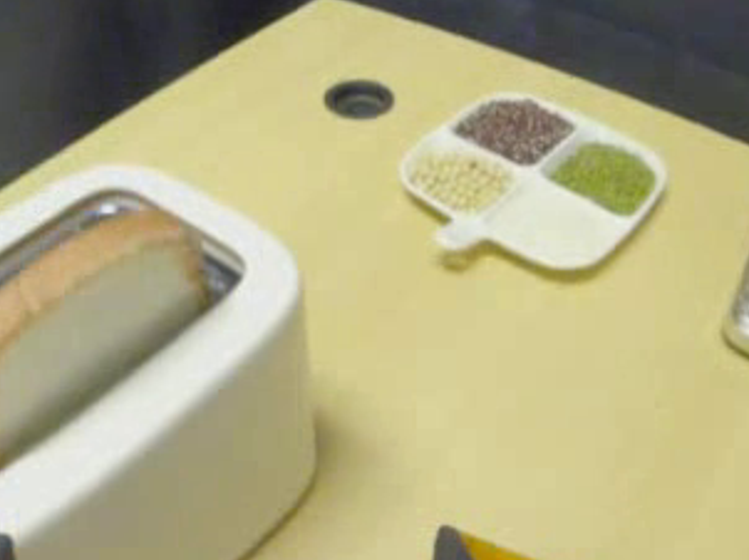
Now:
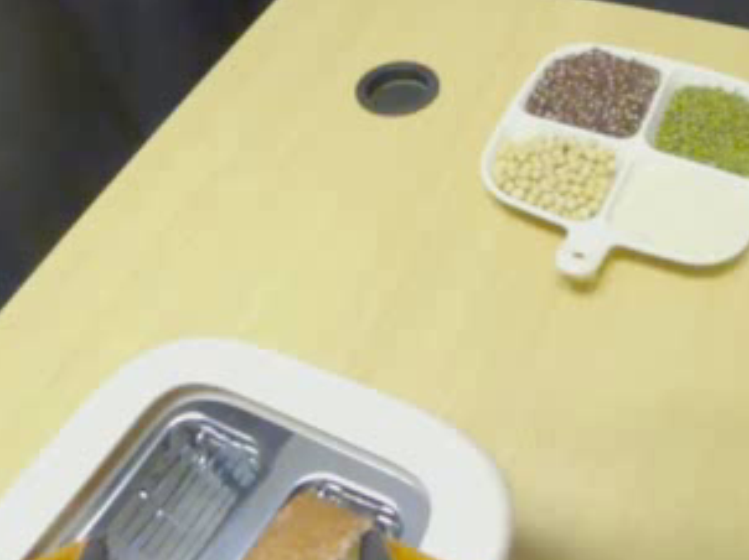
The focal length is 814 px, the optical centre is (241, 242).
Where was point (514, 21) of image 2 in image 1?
[473, 69]
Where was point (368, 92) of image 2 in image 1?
[335, 98]
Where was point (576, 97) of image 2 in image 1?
[497, 130]
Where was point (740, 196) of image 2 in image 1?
[605, 227]
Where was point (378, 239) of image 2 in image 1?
[304, 203]
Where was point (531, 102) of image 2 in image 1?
[459, 127]
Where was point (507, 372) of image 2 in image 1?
[370, 313]
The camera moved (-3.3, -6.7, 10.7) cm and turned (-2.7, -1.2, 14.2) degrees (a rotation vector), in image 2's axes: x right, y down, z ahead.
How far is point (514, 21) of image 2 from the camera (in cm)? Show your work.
Same point in image 1: (473, 69)
Lens distortion: too large to triangulate
Depth by eye ~ 55.5 cm
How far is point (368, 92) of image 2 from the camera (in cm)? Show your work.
Same point in image 1: (335, 98)
Lens distortion: too large to triangulate
Depth by eye ~ 54.6 cm
